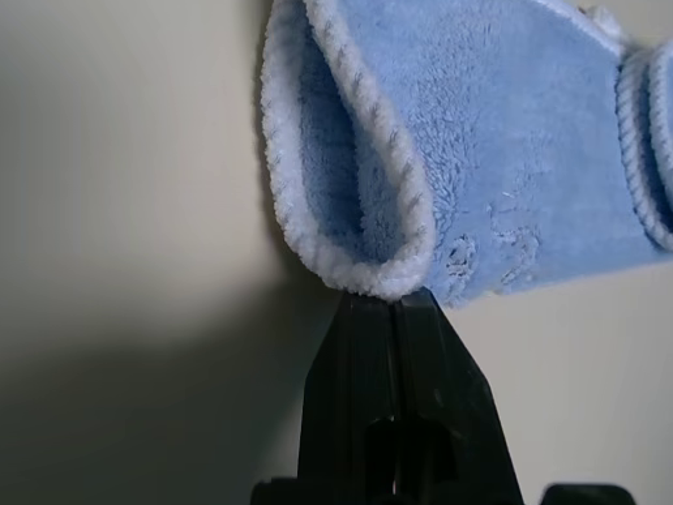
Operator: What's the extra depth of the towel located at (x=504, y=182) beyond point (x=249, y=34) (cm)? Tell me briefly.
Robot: Approximately 2.4 cm.
